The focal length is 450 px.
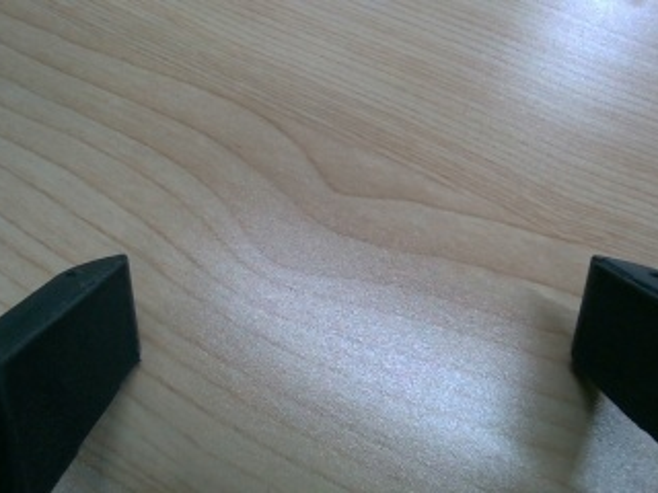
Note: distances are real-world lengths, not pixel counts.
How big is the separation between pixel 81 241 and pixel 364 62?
0.094 meters

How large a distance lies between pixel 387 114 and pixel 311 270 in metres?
0.052

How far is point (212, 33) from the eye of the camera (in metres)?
0.140

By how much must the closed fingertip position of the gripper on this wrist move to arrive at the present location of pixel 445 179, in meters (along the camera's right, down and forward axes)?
(0.025, -0.024, 0.005)

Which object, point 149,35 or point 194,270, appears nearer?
point 194,270

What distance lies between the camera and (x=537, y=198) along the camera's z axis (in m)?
0.116

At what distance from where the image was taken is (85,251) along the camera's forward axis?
0.106 m

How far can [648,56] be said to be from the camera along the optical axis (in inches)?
5.48

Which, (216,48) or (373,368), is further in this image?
(216,48)

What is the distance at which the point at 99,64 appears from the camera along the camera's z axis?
0.133m

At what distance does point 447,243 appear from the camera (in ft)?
0.358

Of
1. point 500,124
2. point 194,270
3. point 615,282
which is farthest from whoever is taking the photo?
point 500,124

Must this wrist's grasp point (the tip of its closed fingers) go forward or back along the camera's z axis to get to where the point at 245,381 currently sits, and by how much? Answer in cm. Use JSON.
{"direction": "back", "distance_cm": 1.9}

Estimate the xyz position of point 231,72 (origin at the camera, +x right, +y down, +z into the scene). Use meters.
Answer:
(-0.029, -0.052, 0.132)

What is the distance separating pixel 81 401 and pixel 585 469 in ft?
0.304

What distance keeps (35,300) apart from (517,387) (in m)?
0.091

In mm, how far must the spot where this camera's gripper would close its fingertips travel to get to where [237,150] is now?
44

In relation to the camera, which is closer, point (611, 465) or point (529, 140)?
point (611, 465)

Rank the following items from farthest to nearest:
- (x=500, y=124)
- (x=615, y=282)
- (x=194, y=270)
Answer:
(x=500, y=124) → (x=194, y=270) → (x=615, y=282)

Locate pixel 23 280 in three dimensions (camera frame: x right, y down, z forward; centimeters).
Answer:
(-7.2, 0.8, 10.2)

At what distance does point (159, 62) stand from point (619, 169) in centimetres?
13.4

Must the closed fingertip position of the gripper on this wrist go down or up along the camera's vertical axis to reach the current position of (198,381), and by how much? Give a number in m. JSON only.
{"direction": "down", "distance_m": 0.022}

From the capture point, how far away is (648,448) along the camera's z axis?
0.091 m

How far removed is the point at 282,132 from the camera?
12.3 cm

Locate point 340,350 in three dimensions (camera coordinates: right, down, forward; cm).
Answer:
(0.2, 2.2, 9.7)

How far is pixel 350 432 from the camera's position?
9.0cm

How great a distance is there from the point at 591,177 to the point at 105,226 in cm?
12.5
